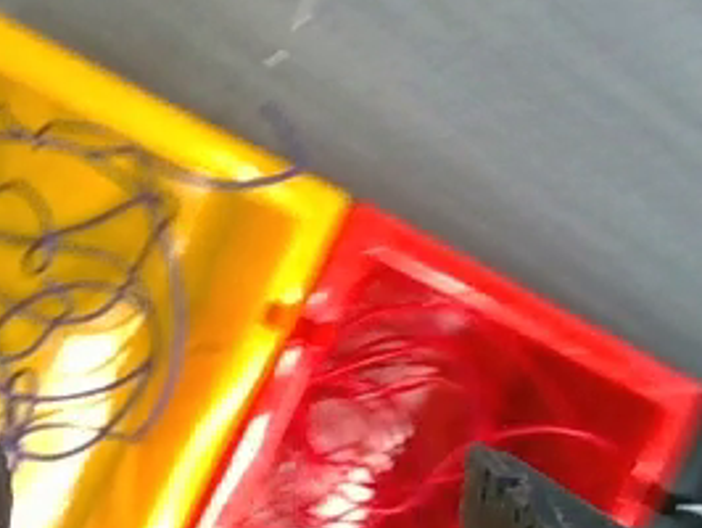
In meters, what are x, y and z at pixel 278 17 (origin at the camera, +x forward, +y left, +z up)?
(0.335, 0.024, 0.078)

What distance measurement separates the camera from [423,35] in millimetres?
349

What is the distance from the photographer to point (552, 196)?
369 millimetres

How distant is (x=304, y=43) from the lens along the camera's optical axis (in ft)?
1.11

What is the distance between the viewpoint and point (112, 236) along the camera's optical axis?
0.32 metres

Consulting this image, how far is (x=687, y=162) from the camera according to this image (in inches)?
15.05

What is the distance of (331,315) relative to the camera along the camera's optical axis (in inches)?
10.49

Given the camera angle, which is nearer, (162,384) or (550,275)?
(162,384)

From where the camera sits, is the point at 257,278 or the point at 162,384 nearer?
the point at 257,278

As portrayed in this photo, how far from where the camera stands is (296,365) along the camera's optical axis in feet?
0.87

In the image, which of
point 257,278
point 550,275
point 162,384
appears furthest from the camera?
point 550,275

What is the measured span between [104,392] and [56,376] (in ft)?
0.05

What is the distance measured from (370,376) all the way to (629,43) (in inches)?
5.72

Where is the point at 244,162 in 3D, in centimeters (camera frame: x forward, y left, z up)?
(25.8, 2.7, 2.5)

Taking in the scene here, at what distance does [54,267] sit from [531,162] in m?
0.17

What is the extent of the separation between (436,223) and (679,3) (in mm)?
114

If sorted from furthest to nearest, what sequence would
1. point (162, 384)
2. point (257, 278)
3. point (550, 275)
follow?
point (550, 275) → point (162, 384) → point (257, 278)

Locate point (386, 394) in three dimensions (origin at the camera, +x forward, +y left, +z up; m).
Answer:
(0.350, -0.011, -0.044)

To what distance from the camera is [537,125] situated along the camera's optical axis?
364 millimetres

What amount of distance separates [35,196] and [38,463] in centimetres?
8.6

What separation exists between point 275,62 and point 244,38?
1.3cm

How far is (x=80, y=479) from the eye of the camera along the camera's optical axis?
1.077ft
